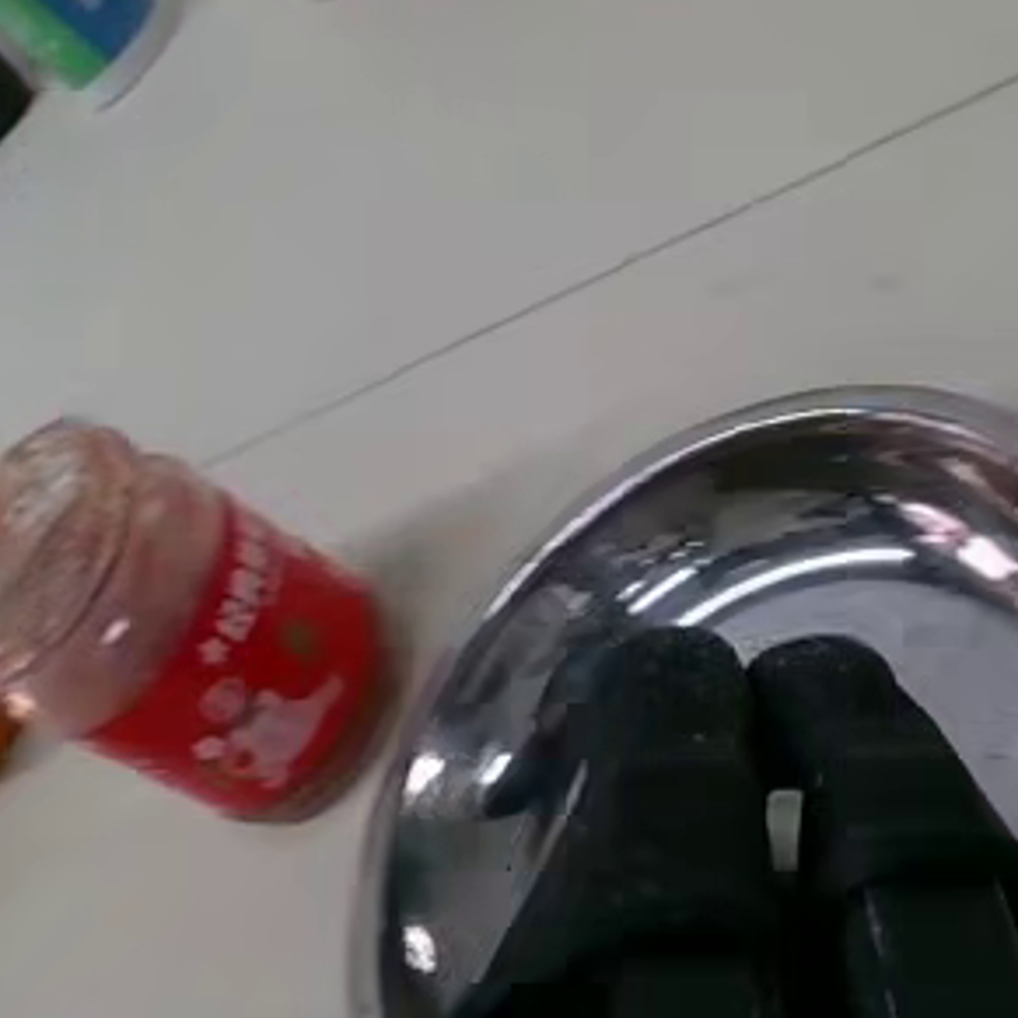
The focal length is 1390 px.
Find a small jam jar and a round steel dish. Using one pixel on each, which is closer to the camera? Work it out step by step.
Small jam jar: at (106, 592), depth ~ 24.5 cm
Round steel dish: at (897, 519), depth ~ 21.5 cm
Depths: 21.5 < 24.5
Closer: round steel dish
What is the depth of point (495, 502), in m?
0.307
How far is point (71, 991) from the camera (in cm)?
31.3
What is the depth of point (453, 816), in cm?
23.5
